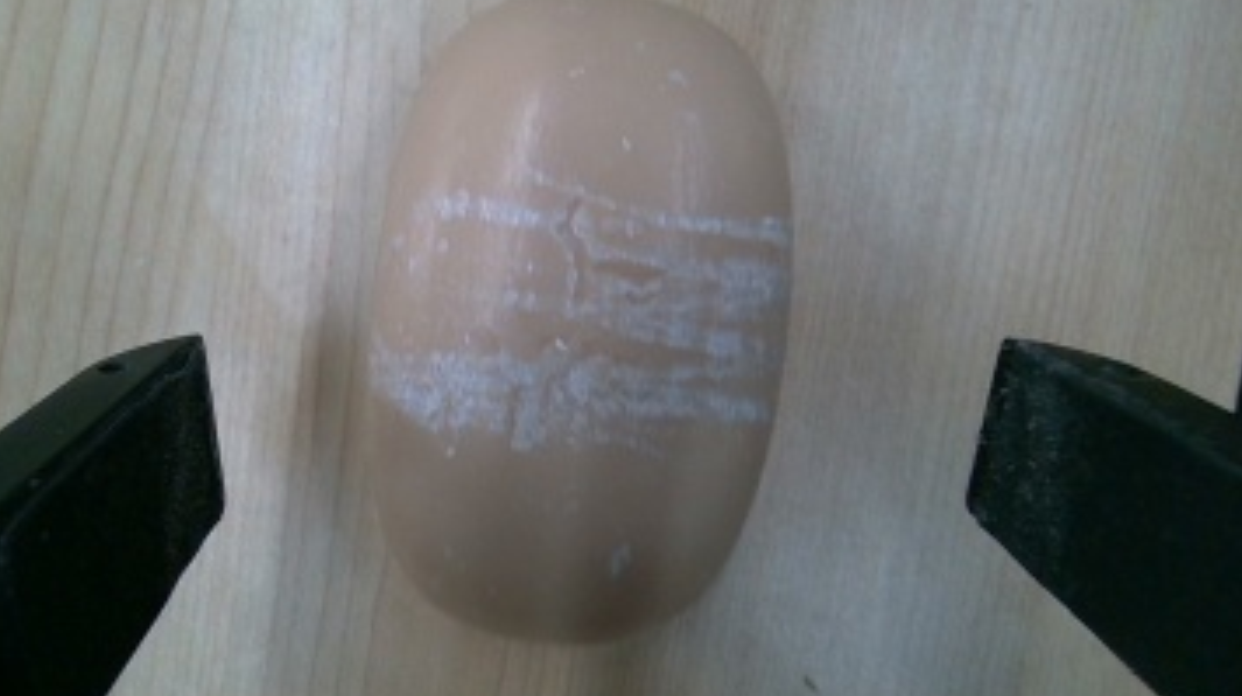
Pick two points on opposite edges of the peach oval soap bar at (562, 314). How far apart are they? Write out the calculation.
Physical size ≈ 5.4 cm
Edge pixels: (375, 290), (781, 343)
Apparent size = √((781 - 375)² + (343 - 290)²) = 409 px
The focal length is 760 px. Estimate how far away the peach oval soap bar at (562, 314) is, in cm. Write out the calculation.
Depth = focal length · physical size / apparent size = 760 · 5.4 / 409 = 10.0 cm
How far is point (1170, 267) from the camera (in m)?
0.123
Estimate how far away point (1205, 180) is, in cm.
12.2
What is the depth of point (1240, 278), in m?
0.124
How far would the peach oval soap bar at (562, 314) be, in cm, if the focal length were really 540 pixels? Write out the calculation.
Depth = focal length · physical size / apparent size = 540 · 5.4 / 409 = 7.1 cm
